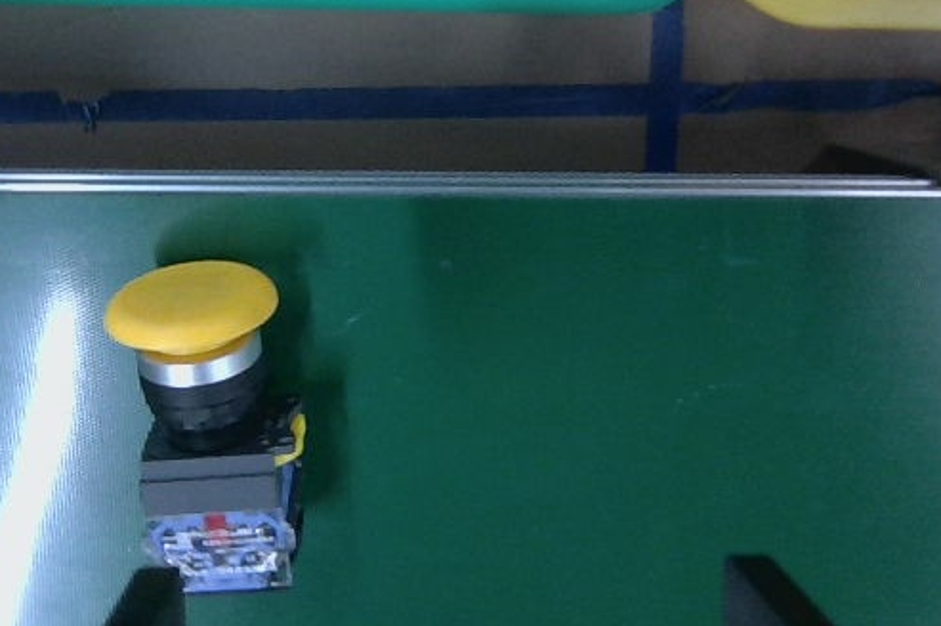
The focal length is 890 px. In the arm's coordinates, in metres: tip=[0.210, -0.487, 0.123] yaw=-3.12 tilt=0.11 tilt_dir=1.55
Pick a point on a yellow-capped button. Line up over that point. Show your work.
Yellow-capped button: pixel (180, 310)
Where the gripper would land: (428, 421)
Error right in the picture ≈ -0.057 m
Error up in the picture ≈ 0.038 m
Picture right, in the arm's axes = (cos(yaw), sin(yaw)) = (cos(-3.12), sin(-3.12)) = (-1.000, -0.022)
Picture up, in the arm's axes = (-sin(yaw), cos(yaw)) = (0.022, -1.000)
Move = error right × picture right + error up × picture up = -0.057 × (-1.000, -0.022) + 0.038 × (0.022, -1.000) = (0.058, -0.037) m
Goal = tip + move = (0.210, -0.487) + (0.058, -0.037) = (0.268, -0.524) m
Length of the move = √(0.058² + (-0.037)²) = 0.069 m
Lined up to begin with (within 0.02 m)? 0.069 ≥ 0.02, so no
